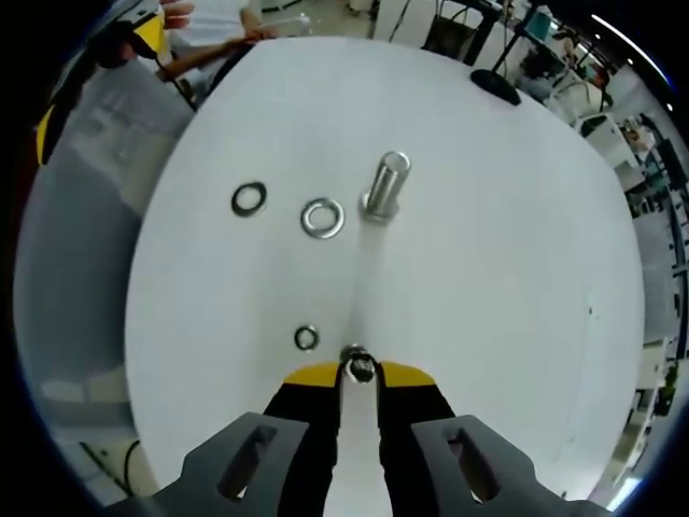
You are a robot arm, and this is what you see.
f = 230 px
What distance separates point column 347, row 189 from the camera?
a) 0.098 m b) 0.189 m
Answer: b
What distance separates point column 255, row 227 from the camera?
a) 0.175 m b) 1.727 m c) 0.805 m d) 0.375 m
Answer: a
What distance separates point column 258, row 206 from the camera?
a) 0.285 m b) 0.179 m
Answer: b
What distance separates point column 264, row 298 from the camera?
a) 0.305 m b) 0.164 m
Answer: b
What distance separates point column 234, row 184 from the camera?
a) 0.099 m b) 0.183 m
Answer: b
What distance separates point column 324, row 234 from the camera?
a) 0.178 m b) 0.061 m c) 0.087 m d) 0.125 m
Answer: a
